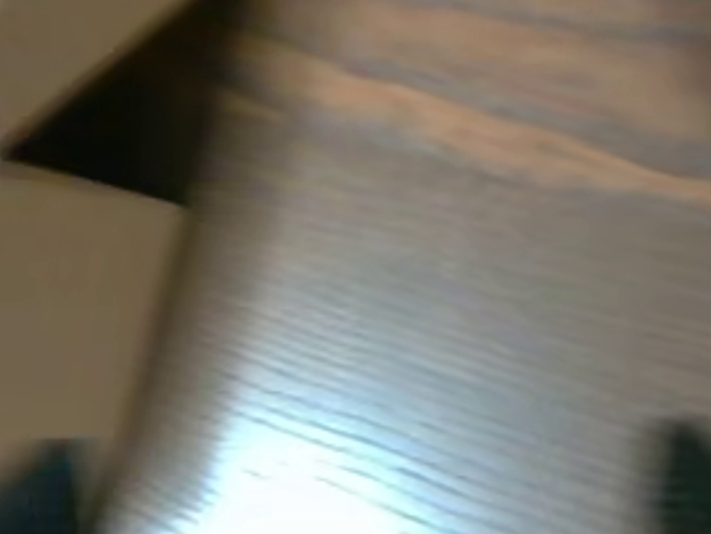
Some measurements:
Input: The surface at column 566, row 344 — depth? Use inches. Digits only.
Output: 9.7
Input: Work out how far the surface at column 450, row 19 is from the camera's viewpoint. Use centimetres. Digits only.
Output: 25.9
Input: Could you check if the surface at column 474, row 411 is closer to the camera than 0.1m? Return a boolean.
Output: False
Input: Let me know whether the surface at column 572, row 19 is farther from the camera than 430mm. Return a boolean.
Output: False
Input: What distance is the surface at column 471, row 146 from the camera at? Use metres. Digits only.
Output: 0.256
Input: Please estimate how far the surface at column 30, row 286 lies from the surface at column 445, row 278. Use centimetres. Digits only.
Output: 11.6
